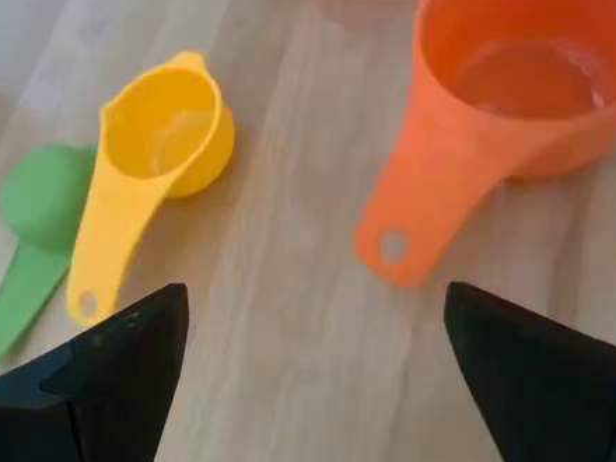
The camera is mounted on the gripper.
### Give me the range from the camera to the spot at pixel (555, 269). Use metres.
0.176

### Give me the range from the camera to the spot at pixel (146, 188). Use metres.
0.199

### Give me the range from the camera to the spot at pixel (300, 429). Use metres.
0.180

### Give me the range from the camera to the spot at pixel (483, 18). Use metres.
0.192

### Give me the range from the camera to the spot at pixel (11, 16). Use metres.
0.338

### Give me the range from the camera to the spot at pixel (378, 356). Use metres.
0.182

